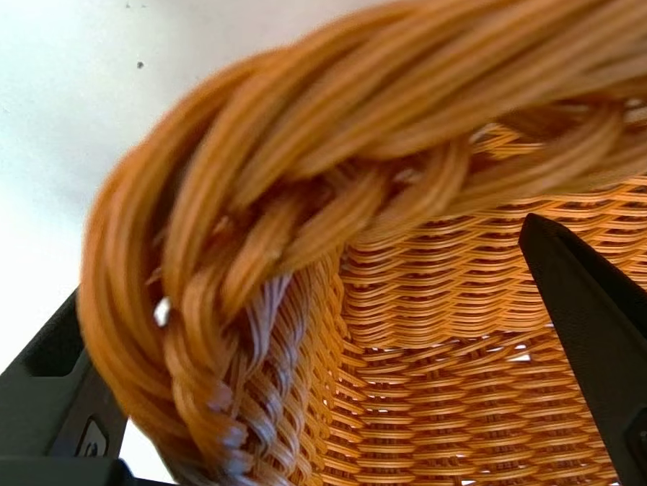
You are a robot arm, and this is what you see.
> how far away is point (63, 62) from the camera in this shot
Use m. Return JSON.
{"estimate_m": 0.11}
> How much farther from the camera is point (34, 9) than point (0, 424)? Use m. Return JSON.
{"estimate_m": 0.04}
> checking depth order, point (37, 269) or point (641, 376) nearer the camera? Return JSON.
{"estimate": "point (641, 376)"}
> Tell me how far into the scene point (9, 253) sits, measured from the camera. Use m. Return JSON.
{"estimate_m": 0.15}
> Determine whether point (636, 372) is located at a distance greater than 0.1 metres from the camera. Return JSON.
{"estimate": false}
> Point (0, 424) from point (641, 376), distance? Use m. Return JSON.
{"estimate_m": 0.10}
